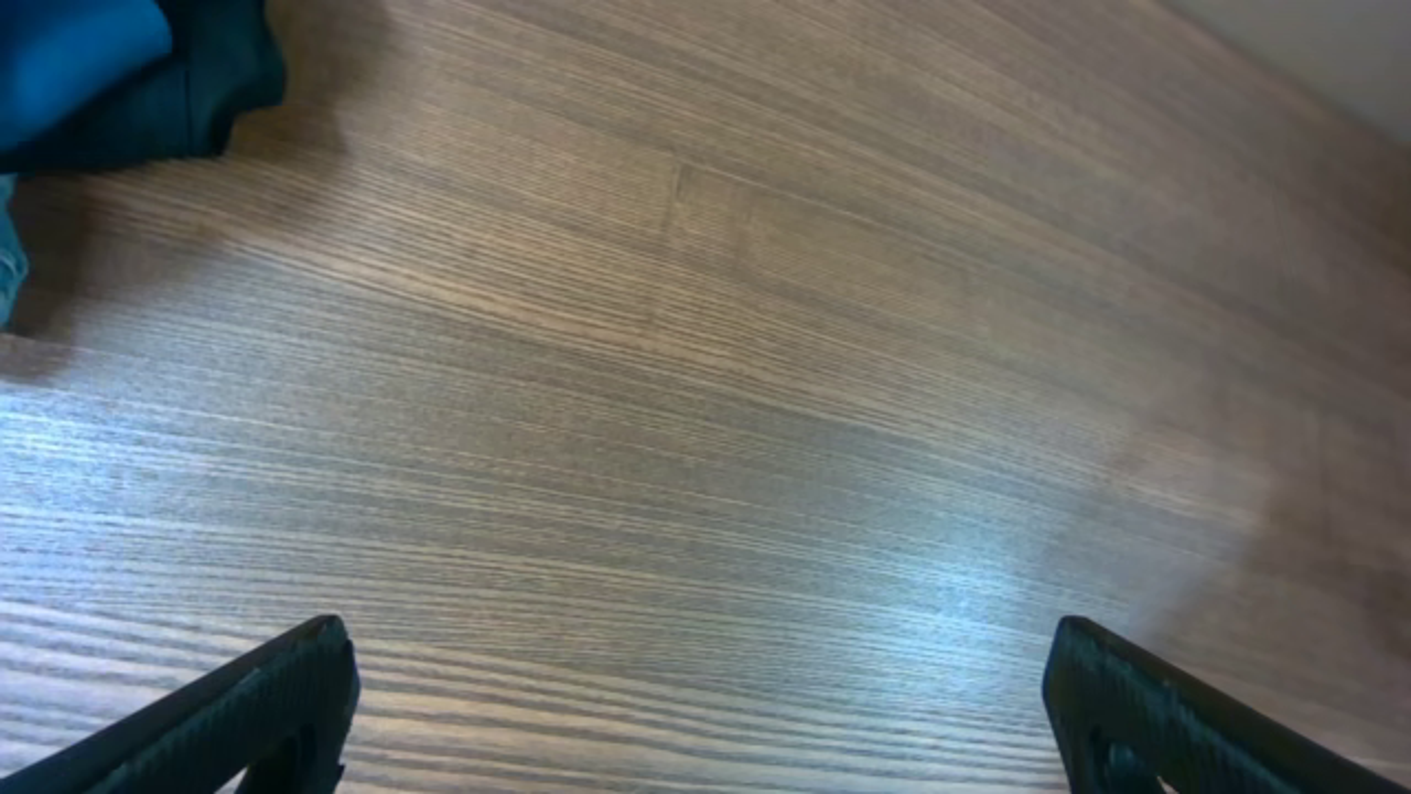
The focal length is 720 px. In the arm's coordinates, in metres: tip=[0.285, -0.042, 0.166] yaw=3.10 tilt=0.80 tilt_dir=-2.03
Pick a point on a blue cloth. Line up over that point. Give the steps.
Blue cloth: at (76, 43)
Going straight down, the gripper lands at: (508, 610)
Error right in the picture ≈ -0.129 m
Error up in the picture ≈ 0.142 m
Picture right, in the arm's axes = (cos(yaw), sin(yaw)) = (cos(3.10), sin(3.10)) = (-0.999, 0.042)
Picture up, in the arm's axes = (-sin(yaw), cos(yaw)) = (-0.042, -0.999)
Move = error right * picture right + error up * picture up = -0.129 * (-0.999, 0.042) + 0.142 * (-0.042, -0.999) = (0.123, -0.147) m
Target = tip + move = (0.285, -0.042) + (0.123, -0.147) = (0.408, -0.189) m
Length of the move = sqrt(0.123^2 + (-0.147)^2) = 0.192 m
Already lined up (within 0.02 m)? 0.192 >= 0.02, so no
